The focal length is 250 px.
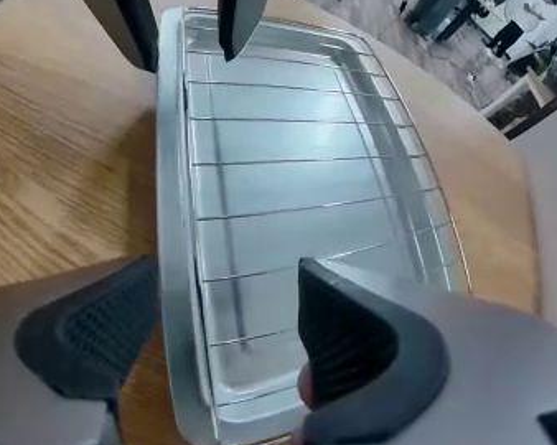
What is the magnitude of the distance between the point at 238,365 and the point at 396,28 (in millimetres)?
2794

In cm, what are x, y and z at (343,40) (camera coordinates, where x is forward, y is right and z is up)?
(22.4, 8.0, 19.0)

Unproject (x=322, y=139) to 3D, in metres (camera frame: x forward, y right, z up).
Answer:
(0.195, 0.037, 0.065)

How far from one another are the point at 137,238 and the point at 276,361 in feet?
0.346

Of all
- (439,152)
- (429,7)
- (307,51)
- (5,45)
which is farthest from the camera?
(429,7)

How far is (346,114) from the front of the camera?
21.5cm

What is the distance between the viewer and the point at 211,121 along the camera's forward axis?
0.521 feet

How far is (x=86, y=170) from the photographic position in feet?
0.389

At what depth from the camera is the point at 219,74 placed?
6.67 inches

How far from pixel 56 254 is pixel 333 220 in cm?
17.4

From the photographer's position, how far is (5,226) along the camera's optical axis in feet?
0.306

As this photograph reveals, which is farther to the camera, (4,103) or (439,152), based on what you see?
(439,152)

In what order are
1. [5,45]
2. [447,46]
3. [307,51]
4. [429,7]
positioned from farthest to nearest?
[447,46] > [429,7] > [307,51] > [5,45]

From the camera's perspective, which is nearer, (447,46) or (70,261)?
(70,261)

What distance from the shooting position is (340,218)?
18.5 centimetres

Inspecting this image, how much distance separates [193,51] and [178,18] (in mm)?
31

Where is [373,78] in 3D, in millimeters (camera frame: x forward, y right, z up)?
(225, 104, 140)

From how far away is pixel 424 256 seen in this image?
208mm

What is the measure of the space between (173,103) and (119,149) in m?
0.046

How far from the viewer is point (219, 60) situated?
17.2 centimetres

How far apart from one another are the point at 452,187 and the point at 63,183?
1.149 ft

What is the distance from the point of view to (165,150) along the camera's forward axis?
0.122 metres

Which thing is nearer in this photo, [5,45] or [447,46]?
[5,45]
